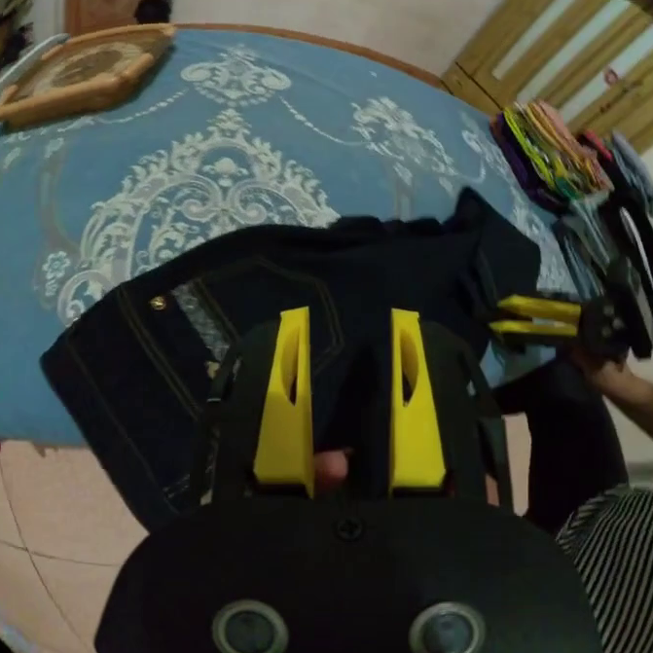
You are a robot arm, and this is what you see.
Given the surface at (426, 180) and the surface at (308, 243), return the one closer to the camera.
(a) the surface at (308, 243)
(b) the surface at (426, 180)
a
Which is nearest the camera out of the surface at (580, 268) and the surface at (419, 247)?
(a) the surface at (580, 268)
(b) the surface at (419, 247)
b
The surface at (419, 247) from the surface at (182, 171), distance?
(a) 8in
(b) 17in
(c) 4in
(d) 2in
b
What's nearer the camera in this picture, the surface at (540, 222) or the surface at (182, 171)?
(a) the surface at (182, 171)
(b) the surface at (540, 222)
a
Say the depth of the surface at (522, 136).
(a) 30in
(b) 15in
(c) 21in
a
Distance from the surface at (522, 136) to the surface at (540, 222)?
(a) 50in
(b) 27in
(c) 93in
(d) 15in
d
